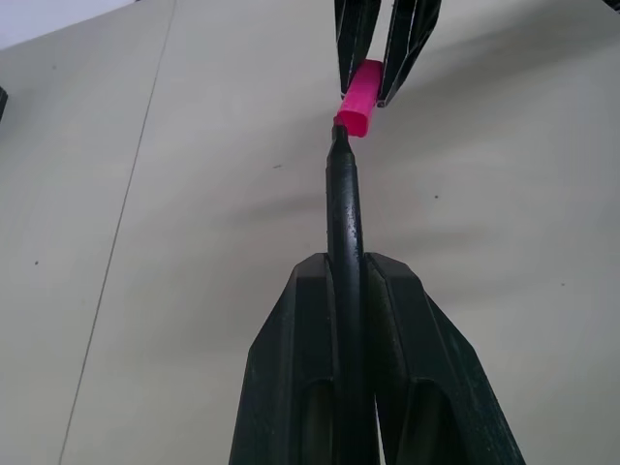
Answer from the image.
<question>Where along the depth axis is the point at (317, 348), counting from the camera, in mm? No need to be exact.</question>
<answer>63</answer>
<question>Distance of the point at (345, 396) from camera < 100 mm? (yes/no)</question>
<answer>Yes.</answer>
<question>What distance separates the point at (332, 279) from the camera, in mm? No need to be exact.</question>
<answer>89</answer>
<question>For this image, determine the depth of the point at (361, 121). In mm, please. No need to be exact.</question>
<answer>123</answer>
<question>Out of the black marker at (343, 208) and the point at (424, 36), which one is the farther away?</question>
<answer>point at (424, 36)</answer>
